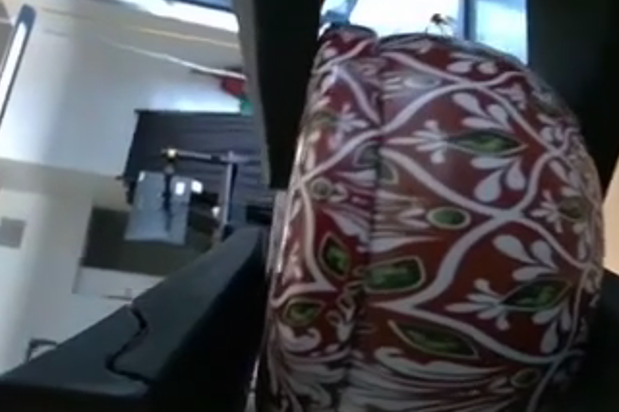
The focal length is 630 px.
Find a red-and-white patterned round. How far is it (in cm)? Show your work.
Pixel: (438, 256)
Edge pixels: (285, 231), (600, 282)
Size in the image = √((600 − 285)² + (282 − 231)²) = 319 px
Actual size ≈ 3.8 cm
Depth = focal length × actual size ÷ size in the image = 630 × 3.8 ÷ 319 = 7.5 cm
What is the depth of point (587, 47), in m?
0.100
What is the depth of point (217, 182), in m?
3.842
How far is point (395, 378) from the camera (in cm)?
7.2
